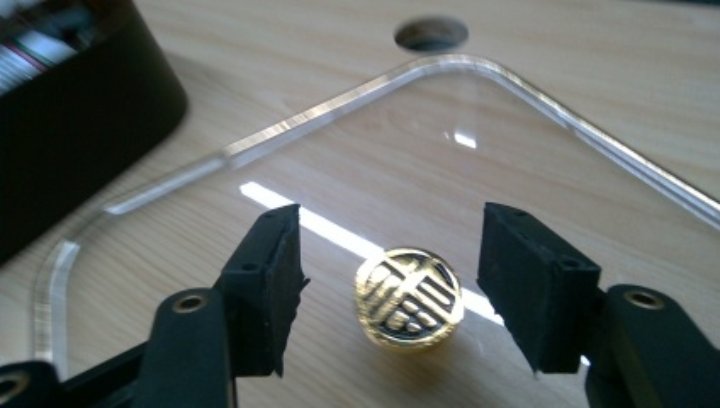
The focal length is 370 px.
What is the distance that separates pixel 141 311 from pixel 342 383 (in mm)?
89

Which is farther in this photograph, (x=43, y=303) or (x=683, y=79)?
(x=683, y=79)

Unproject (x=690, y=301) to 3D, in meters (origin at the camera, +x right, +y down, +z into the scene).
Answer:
(0.116, 0.034, 0.128)

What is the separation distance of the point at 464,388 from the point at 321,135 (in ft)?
0.456

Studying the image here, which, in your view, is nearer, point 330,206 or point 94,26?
point 330,206

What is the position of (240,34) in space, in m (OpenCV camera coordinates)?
(-0.092, -0.131, 0.285)

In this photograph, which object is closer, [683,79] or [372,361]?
[372,361]

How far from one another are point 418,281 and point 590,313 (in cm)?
5.1

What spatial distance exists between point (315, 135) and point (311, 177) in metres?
0.031

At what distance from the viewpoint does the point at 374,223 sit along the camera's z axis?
16.3 cm

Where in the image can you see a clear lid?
(357, 170)

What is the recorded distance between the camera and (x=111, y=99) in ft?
0.596

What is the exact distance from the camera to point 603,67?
20.9 centimetres

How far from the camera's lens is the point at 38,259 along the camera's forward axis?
174 millimetres

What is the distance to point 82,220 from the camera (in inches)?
7.32

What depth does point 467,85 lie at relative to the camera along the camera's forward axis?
213 millimetres

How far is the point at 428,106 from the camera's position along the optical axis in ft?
0.677

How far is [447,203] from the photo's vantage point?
165mm
